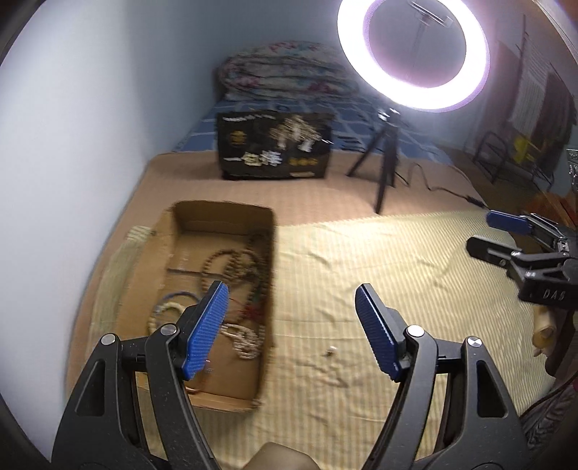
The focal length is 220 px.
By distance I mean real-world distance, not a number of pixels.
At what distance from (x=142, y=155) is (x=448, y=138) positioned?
2.283 metres

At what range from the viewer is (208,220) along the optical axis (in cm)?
33.0

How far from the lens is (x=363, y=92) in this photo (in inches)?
37.93

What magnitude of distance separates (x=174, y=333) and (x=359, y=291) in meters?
0.090

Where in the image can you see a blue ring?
(179, 293)

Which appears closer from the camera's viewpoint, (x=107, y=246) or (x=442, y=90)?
(x=442, y=90)

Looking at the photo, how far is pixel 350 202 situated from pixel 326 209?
0.060 m

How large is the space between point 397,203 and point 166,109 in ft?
2.238

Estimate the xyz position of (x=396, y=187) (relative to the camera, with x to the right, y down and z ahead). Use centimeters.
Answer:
(25.8, -9.8, 48.6)

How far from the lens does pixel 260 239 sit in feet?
1.118

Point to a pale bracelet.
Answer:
(246, 344)

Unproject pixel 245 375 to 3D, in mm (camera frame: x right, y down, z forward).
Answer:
(-49, 167, 209)

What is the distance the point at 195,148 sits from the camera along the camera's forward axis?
0.612 metres

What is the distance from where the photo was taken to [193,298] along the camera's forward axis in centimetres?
26.8

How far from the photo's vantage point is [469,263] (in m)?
0.328

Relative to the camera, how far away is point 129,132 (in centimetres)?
37.8

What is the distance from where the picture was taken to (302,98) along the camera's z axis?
3.220 ft

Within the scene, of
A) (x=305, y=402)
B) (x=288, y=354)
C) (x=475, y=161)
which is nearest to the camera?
(x=305, y=402)

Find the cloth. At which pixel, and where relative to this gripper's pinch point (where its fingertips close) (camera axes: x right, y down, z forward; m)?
[379, 275], offset (0.138, 0.037, 0.185)

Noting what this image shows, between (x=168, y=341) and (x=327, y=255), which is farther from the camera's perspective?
(x=327, y=255)
